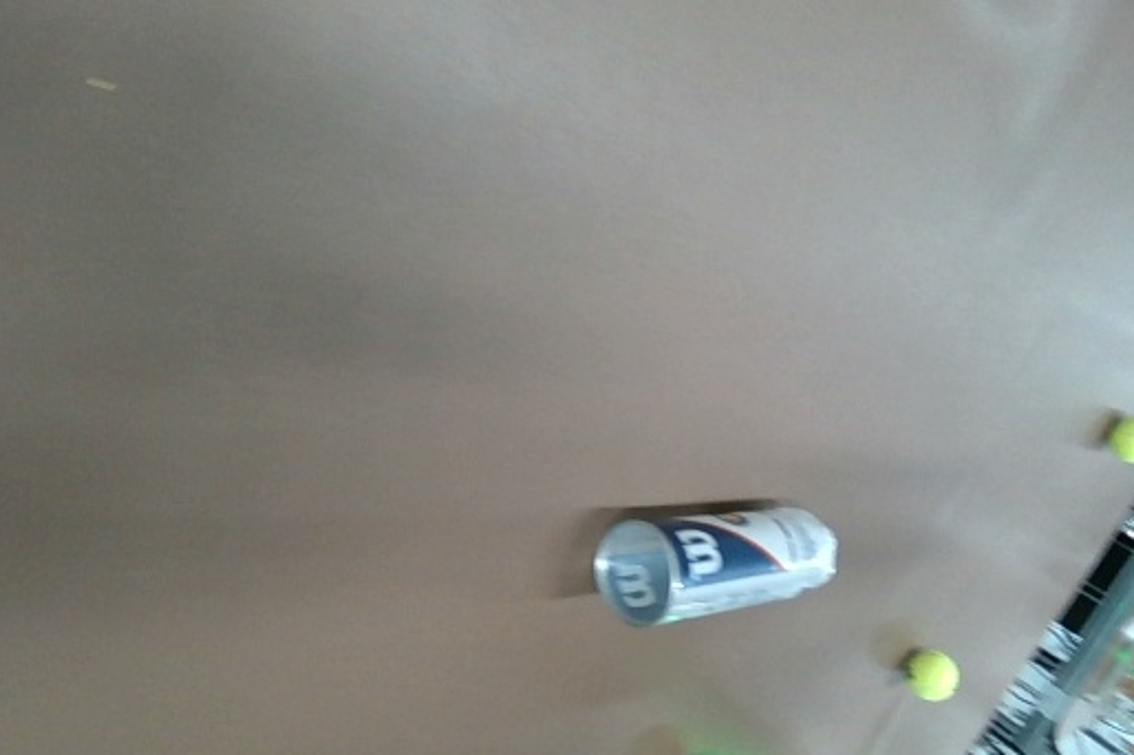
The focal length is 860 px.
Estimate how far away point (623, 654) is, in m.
0.715
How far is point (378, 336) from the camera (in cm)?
42.1
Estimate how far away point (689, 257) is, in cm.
53.0
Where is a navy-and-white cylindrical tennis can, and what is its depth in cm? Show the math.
Position in the image: (671, 570)
Edges: (710, 515), (720, 610)
Size in the image = sqrt((720 - 710)^2 + (610 - 515)^2) = 96 px
Real size ≈ 7.2 cm
Depth = focal length * real size / size in the image = 860 * 7.2 / 96 = 64.5 cm
